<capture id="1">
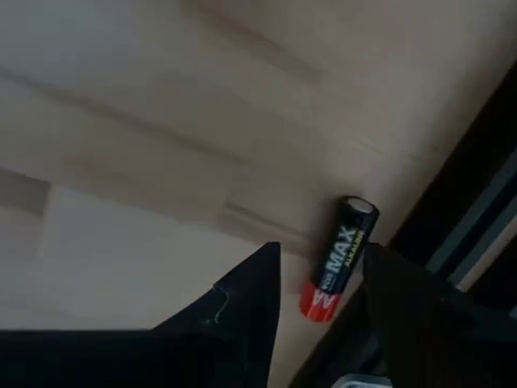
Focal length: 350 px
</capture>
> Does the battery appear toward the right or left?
right
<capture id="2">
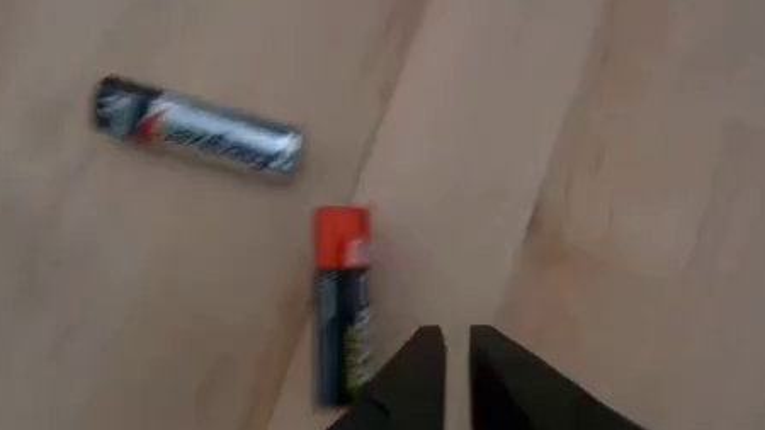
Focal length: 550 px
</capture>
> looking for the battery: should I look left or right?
left
